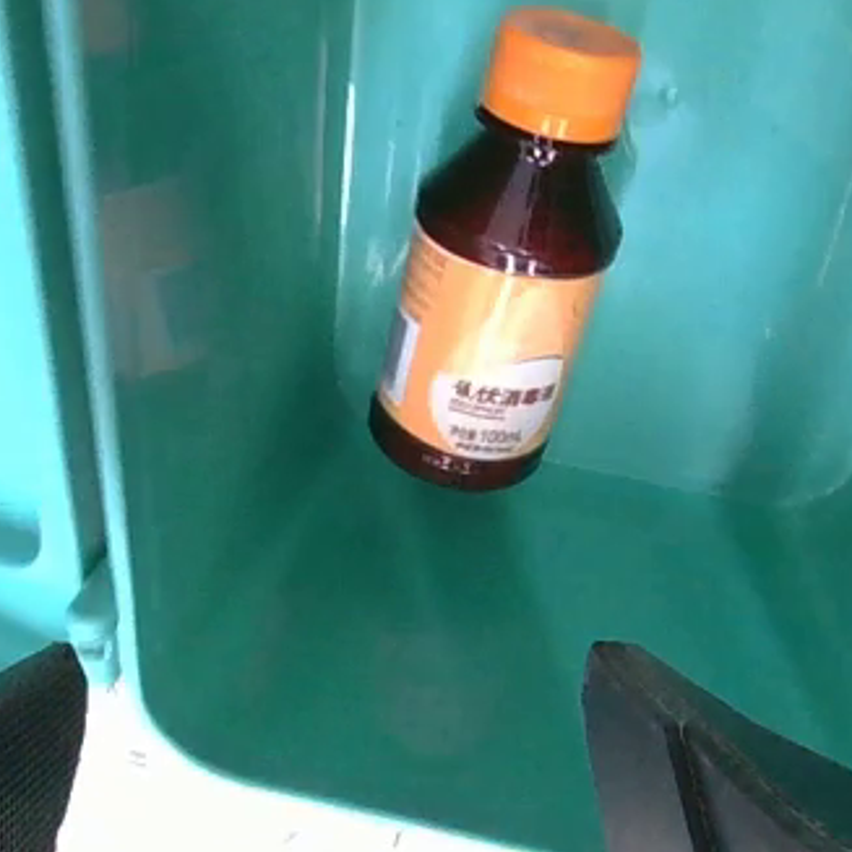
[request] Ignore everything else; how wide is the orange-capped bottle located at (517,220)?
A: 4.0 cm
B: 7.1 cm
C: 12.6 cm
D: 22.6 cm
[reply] A: 4.0 cm
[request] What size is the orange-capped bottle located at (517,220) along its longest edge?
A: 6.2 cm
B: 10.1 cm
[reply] B: 10.1 cm
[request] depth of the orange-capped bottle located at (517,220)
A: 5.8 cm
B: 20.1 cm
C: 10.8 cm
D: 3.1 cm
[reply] B: 20.1 cm
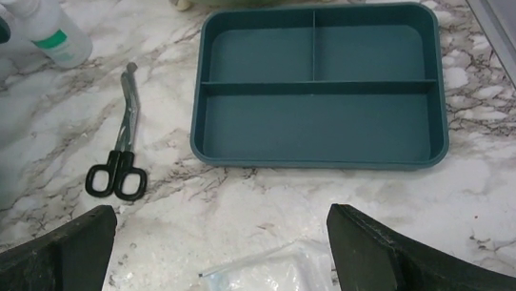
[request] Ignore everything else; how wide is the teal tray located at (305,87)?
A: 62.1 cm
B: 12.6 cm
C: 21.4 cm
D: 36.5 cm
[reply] C: 21.4 cm
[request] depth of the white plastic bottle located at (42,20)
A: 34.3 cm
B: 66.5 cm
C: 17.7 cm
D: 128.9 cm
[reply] A: 34.3 cm
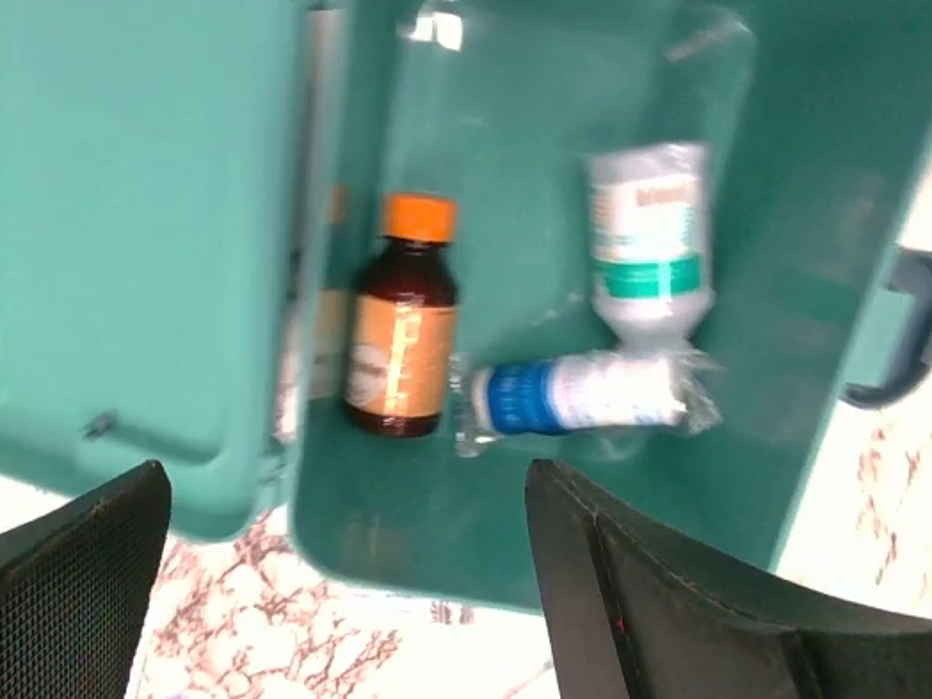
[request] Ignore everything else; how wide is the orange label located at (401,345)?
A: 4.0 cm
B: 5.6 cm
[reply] A: 4.0 cm
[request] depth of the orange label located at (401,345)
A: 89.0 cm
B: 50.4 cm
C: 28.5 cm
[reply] C: 28.5 cm
